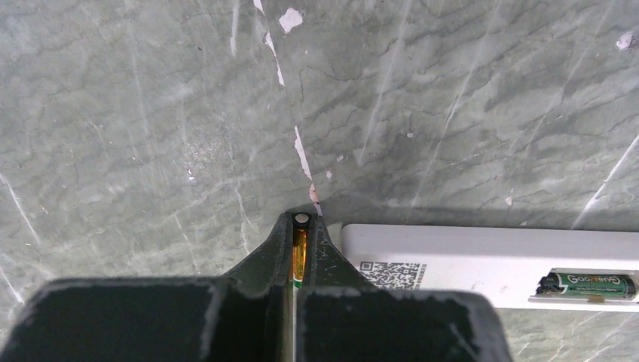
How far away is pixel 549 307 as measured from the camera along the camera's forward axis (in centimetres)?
15.3

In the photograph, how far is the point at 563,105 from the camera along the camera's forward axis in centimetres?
11.9

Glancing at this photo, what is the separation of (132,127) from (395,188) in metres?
0.110

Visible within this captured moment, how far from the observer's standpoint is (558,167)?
0.441 feet

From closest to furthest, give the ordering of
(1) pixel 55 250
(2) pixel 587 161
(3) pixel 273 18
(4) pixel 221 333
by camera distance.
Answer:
(4) pixel 221 333 → (3) pixel 273 18 → (2) pixel 587 161 → (1) pixel 55 250

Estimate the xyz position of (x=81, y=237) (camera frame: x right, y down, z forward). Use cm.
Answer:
(-11.8, 2.7, 16.0)

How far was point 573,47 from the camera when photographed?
10.8 cm

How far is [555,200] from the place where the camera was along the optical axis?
0.144m

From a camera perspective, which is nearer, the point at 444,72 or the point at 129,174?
the point at 444,72

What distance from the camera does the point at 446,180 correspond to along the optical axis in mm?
138

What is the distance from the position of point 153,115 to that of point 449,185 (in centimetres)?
12.4

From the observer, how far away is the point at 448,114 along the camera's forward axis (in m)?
0.122

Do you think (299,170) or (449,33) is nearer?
(449,33)

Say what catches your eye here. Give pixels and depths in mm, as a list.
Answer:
- copper-orange battery (300, 245): 103 mm
- dark green battery (588, 285): 147 mm

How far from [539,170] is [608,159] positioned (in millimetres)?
27

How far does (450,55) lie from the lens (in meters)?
0.110

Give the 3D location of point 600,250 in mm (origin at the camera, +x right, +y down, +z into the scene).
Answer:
(120, 29, 138)

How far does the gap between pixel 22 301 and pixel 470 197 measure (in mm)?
254
